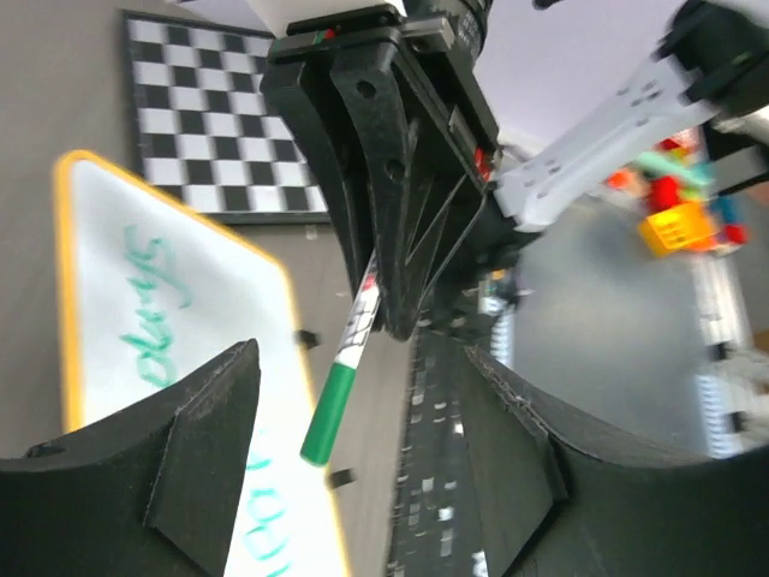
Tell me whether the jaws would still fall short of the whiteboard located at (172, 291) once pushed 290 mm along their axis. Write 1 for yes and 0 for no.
0
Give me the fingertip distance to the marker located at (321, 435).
~7.5 cm
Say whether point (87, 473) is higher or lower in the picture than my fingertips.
Lower
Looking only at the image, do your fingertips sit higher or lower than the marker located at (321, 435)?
Higher
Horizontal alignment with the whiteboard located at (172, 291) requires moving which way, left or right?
Left
